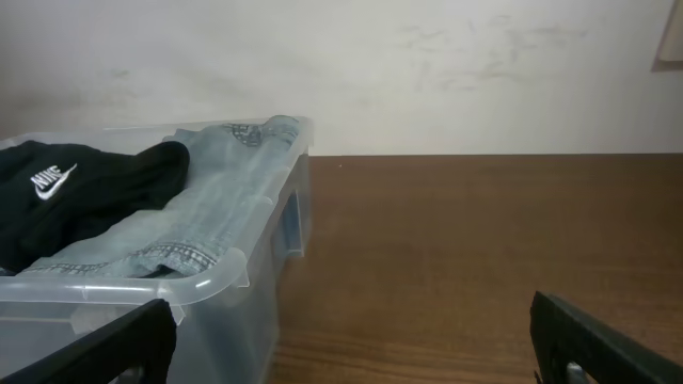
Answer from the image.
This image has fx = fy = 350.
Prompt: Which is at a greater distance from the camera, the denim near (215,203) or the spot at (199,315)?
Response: the denim near (215,203)

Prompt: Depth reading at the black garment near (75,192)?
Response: 28.2 centimeters

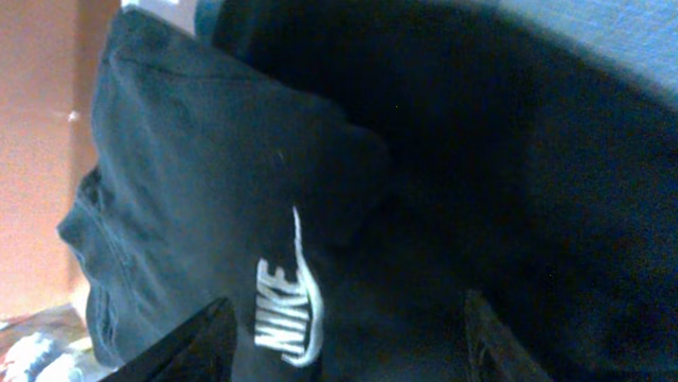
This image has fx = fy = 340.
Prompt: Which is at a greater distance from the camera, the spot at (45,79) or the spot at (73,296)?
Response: the spot at (73,296)

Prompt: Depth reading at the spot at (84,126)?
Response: 61.2 centimeters

